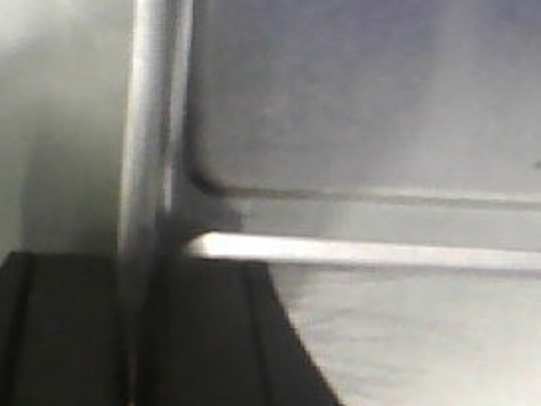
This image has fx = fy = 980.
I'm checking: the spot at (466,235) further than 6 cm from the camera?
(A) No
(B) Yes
B
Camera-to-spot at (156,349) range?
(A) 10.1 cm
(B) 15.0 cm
A
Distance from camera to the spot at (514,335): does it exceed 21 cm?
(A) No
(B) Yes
A
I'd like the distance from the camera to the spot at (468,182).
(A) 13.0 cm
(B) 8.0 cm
A
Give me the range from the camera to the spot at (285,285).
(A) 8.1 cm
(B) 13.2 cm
B
